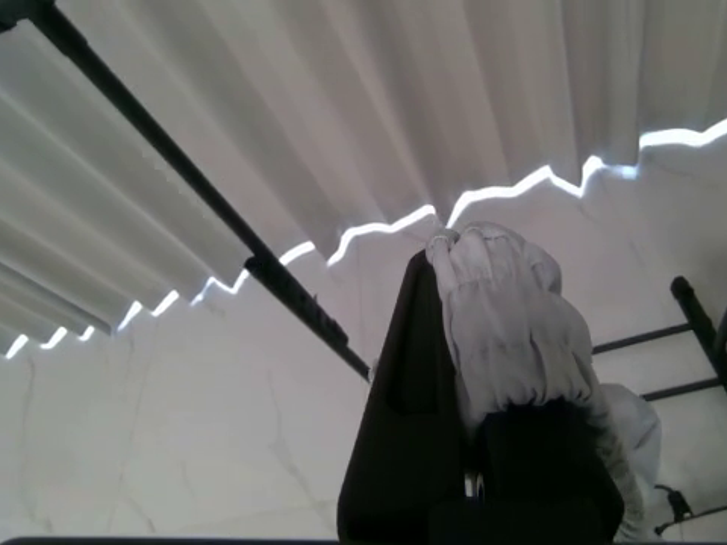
Input: Let me know the depth of the point at (65, 127). [metres]
Output: 1.27 meters
Input: Depth of the point at (323, 473) from the viewer in metres?
Output: 1.27 meters
Input: Estimate depth: the point at (193, 118). [metres]
Output: 1.26 meters
Input: Quick one: the point at (600, 239) nearer the lens than the point at (28, 520)? True or false?
Output: true
Input: Can you tell if the point at (714, 277) is closer to the camera than the point at (645, 152)? True or false?
Output: true
Input: how far away is the point at (28, 520) from the point at (645, 152)
[metres]
Output: 2.18 meters
